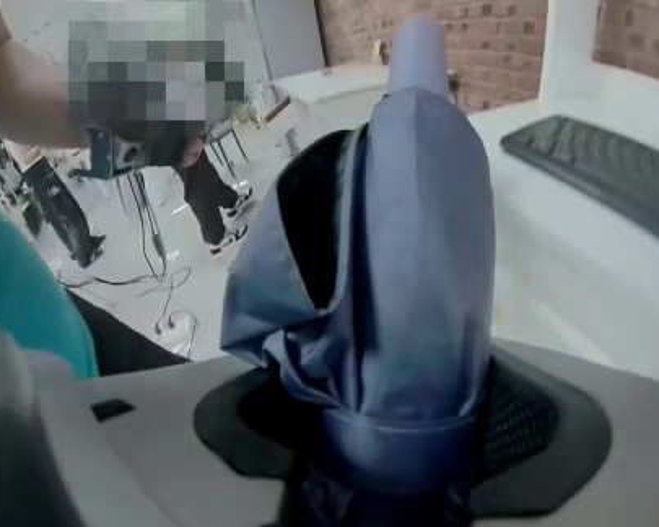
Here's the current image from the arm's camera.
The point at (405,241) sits 74 millimetres from the camera.
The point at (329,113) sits 731 millimetres from the camera.
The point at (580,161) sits 128 millimetres from the camera.
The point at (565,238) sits 117 millimetres from the camera.
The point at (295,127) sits 1509 millimetres from the camera.
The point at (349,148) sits 79 millimetres from the camera.
